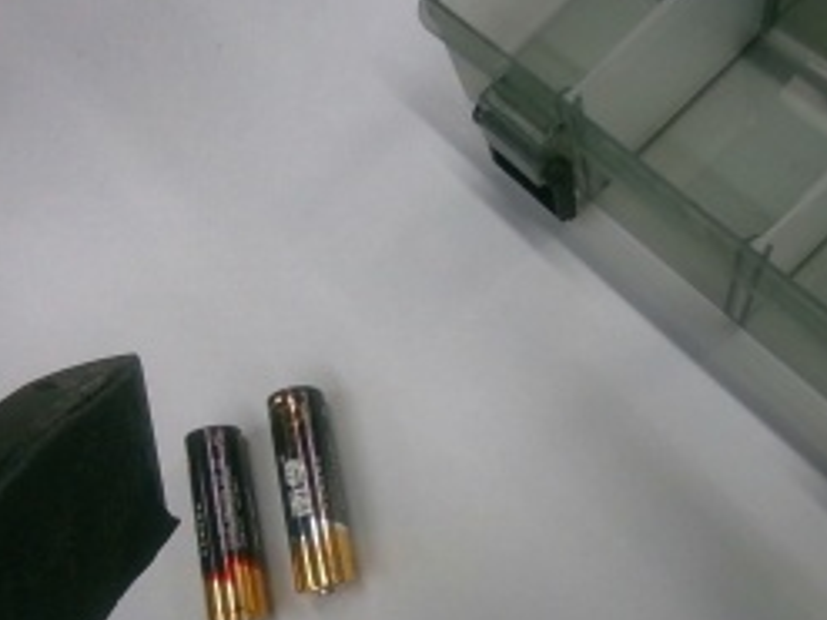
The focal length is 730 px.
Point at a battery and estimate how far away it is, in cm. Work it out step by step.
Location: (306, 447)
Opposite edges: (297, 386), (327, 592)
Size in pixels = √((327 - 297)² + (592 - 386)²) = 208 px
True size ≈ 4.9 cm
Depth = focal length · true size / size in pixels = 730 · 4.9 / 208 = 17.2 cm
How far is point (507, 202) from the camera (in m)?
0.19
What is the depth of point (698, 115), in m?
0.18
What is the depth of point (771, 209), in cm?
17.2
